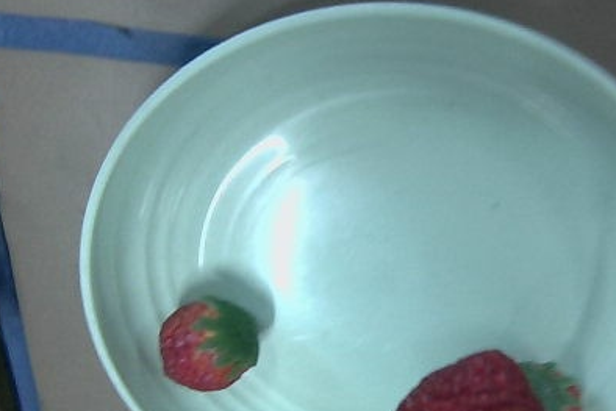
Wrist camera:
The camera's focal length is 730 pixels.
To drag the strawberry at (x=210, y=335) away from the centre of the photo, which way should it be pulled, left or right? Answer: Left
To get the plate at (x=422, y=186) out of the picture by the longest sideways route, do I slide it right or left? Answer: Left
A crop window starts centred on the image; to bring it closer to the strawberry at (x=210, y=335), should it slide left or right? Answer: Left
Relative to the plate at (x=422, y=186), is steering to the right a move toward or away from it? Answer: Toward
